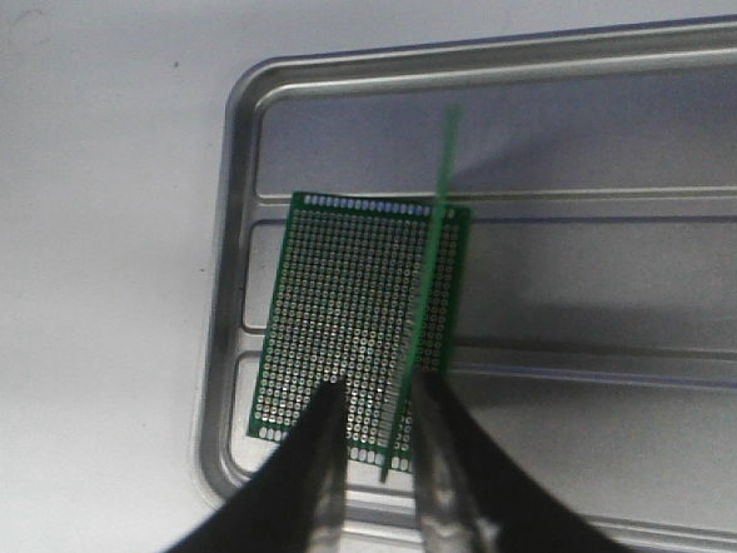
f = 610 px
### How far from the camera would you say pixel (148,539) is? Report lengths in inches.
Around 8.1 in.

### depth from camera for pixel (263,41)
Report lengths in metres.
Around 0.224 m.

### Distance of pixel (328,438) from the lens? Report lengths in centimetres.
Maybe 9.1 cm.

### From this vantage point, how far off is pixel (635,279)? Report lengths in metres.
The depth is 0.174 m.

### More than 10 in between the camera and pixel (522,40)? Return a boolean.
false

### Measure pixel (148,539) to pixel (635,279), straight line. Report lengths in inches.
I'd say 6.8 in.

